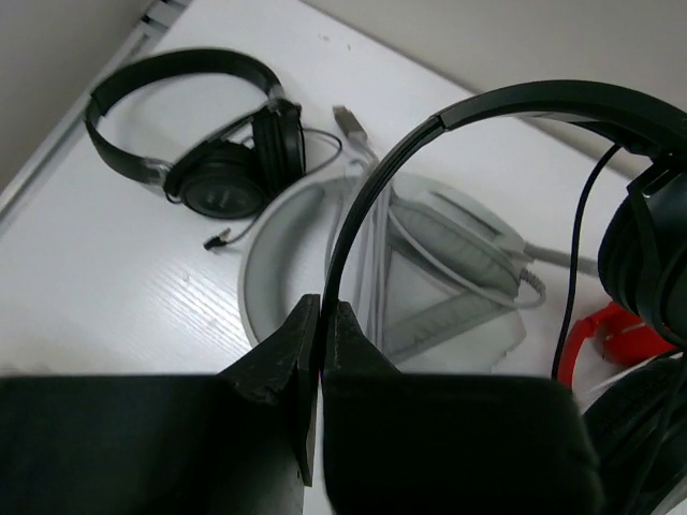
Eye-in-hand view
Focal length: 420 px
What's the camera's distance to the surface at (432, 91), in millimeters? 393 millimeters
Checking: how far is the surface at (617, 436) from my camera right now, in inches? 5.6 inches
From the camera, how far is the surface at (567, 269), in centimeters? 36.1 centimeters
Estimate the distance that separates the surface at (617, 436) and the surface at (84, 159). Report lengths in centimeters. 42.5 centimeters
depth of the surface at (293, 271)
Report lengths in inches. 13.7 inches
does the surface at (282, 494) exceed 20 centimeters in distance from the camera no
